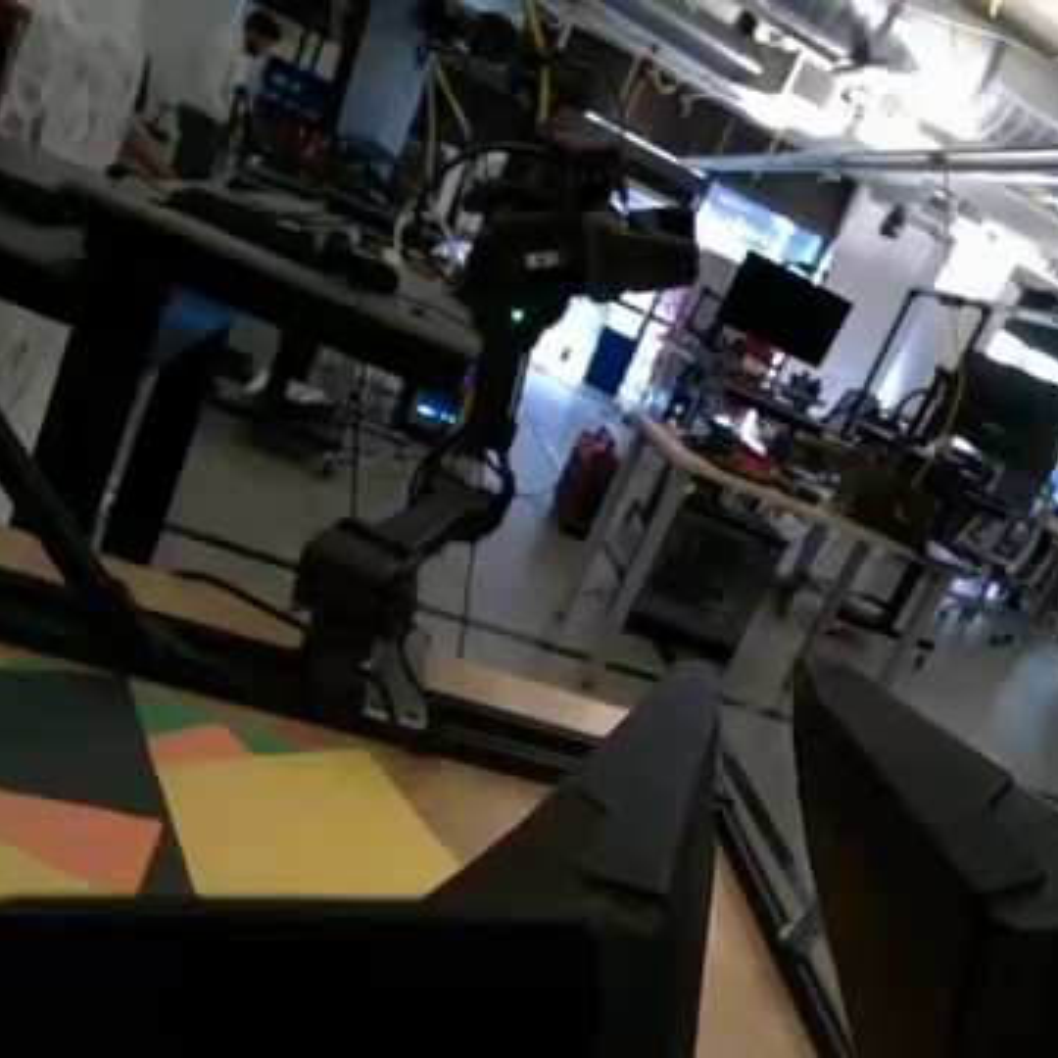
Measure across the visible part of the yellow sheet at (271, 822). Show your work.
Actual span ≈ 16.6 cm
Edges: (177, 822), (424, 822)
Apparent span = 424 - 177 = 247 px
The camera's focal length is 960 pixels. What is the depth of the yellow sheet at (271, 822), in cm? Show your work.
Depth = focal length · actual span / apparent span = 960 · 16.6 / 247 = 64.5 cm
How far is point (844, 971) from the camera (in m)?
0.081
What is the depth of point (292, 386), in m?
3.774
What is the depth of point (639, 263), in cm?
67.3
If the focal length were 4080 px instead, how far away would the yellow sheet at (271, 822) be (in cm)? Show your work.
Depth = focal length · actual span / apparent span = 4080 · 16.6 / 247 = 274.2 cm
